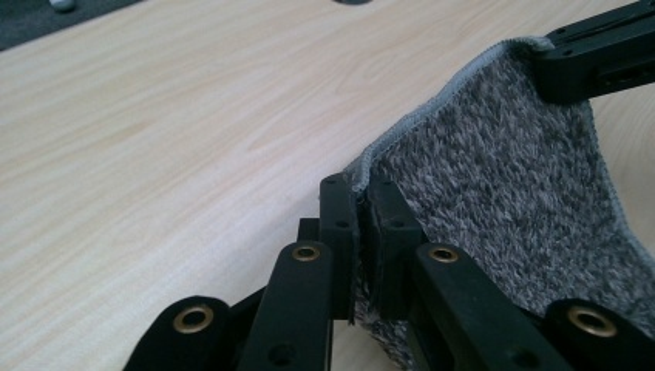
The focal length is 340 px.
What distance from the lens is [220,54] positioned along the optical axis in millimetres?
242

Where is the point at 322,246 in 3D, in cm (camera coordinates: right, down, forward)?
(-0.1, 1.4, 7.5)

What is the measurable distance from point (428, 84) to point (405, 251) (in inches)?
7.61

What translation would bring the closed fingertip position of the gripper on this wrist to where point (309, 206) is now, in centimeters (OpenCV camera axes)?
(-1.9, 0.4, 7.2)

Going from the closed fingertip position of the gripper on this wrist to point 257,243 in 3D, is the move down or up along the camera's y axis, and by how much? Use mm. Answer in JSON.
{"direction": "down", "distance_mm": 22}

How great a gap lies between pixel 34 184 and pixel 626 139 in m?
0.37

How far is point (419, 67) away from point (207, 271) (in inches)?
7.95

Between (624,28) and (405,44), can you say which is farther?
(405,44)

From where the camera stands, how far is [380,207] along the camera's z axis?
86 millimetres

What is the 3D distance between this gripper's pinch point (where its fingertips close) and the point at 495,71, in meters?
0.08

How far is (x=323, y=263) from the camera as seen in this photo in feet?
0.23

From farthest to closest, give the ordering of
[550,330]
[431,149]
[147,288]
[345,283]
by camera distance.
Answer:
[147,288] > [431,149] > [345,283] > [550,330]

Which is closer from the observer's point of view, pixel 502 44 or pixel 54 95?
pixel 502 44

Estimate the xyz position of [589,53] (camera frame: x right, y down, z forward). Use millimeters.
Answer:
(96, -49, 122)

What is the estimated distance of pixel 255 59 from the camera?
0.24 metres

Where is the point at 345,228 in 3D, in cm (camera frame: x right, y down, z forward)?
(0.4, 1.0, 8.1)

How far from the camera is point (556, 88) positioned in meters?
0.13

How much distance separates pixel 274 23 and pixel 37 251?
214 mm

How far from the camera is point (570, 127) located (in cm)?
14.7

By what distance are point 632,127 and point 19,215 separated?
1.257ft

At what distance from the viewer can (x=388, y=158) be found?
106 millimetres

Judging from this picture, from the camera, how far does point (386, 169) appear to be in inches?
4.20

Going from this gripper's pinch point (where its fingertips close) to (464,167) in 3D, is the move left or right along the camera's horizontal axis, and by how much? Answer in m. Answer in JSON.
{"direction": "right", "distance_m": 0.046}

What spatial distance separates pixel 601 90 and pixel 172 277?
0.664 ft

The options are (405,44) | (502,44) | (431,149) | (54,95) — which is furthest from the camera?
(405,44)

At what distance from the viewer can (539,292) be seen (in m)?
0.16
